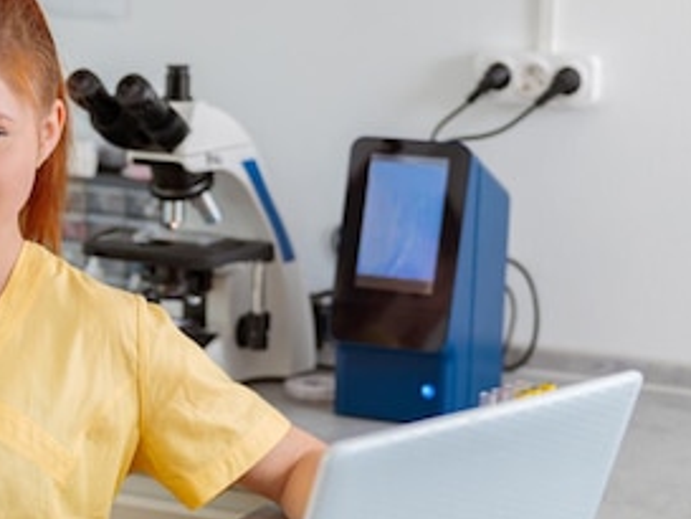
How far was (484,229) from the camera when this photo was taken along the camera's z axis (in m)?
2.55

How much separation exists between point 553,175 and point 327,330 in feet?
1.21

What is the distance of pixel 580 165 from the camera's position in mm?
2781

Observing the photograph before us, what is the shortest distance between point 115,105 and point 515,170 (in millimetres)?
597

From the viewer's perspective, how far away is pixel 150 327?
6.57ft

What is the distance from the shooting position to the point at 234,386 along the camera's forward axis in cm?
205

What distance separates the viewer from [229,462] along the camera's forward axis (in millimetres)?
2027

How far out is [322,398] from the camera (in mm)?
2644

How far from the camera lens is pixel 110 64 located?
3.03 metres

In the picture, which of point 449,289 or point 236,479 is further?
point 449,289

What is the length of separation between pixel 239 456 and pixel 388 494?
1.84ft

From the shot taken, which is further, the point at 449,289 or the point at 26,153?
the point at 449,289

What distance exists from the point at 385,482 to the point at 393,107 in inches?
56.6

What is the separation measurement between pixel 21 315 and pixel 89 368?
8 cm

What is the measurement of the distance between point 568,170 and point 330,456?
1.42m

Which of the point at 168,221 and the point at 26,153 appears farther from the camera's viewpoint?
the point at 168,221

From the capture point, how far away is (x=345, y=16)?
2872 mm

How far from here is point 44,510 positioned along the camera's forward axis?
191cm

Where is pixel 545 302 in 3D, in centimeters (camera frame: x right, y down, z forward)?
(27, 6, 283)

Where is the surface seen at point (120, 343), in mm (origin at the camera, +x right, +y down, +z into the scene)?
(-213, 79, 1977)

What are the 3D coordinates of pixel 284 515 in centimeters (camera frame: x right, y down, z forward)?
(-6, 26, 211)
